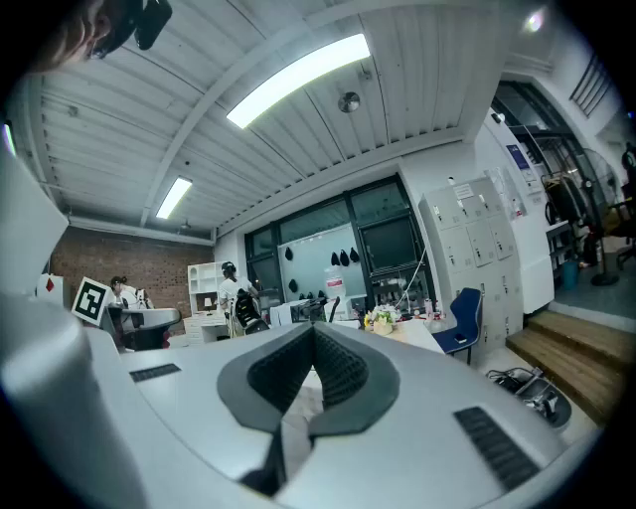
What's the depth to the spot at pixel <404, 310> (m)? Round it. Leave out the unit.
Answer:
2.15
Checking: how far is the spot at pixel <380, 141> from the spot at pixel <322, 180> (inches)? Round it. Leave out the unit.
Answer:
43
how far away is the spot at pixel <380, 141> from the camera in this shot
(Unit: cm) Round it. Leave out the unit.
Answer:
187
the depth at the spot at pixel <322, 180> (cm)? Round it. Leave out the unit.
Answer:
241
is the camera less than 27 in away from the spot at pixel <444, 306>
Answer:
nope
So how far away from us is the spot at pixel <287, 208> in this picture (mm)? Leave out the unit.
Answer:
2832
